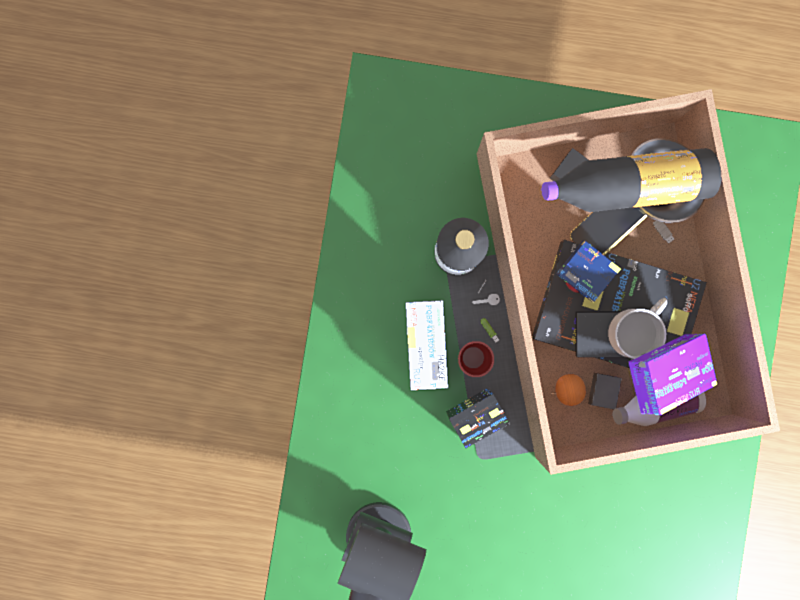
Report the depth value at the mug near (638,331). Give it in centimeters.
Seen from the camera, the mug near (638,331) lies at a depth of 190 cm.
Report the depth value at the box near (588,271). Give it in centimeters.
Seen from the camera, the box near (588,271) lies at a depth of 188 cm.
Report the depth value at the spot at pixel (510,184). Give it in centimeters.
Seen from the camera, the spot at pixel (510,184) lies at a depth of 200 cm.
Report the depth value at the cup near (476,359). Give it in centimeters.
Seen from the camera, the cup near (476,359) lies at a depth of 199 cm.
